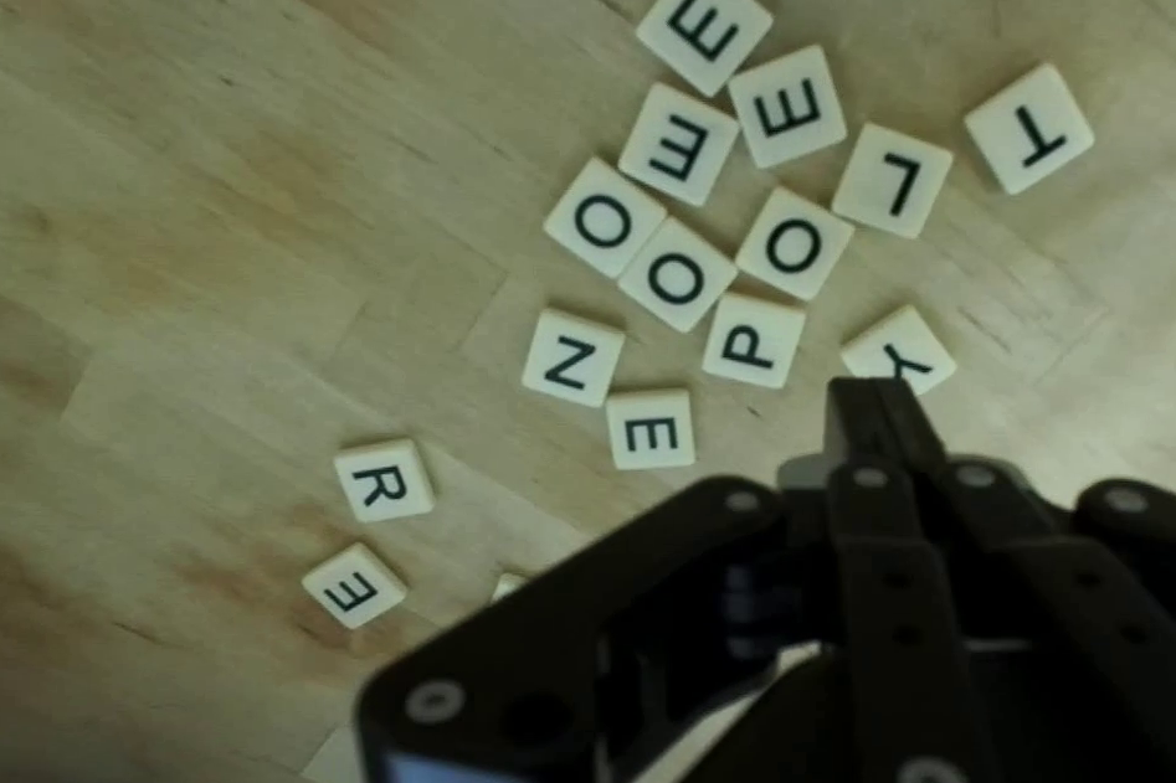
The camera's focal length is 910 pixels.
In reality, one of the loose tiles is 1.8 centimeters wide.
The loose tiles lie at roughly 18.7 centimeters from the camera.
